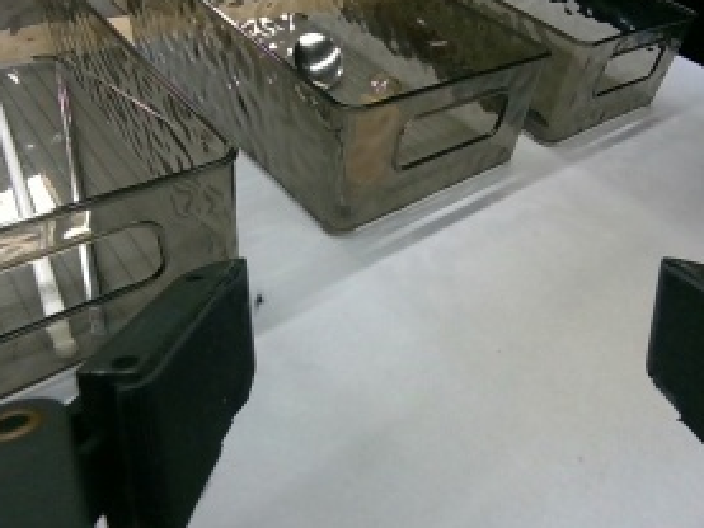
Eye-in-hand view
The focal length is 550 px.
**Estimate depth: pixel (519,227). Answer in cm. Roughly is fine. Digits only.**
31

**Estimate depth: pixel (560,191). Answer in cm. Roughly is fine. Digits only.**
34

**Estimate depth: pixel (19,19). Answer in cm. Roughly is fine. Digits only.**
37

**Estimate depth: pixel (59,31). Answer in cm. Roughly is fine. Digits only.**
36

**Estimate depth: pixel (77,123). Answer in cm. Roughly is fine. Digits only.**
34

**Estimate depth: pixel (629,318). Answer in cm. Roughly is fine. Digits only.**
27

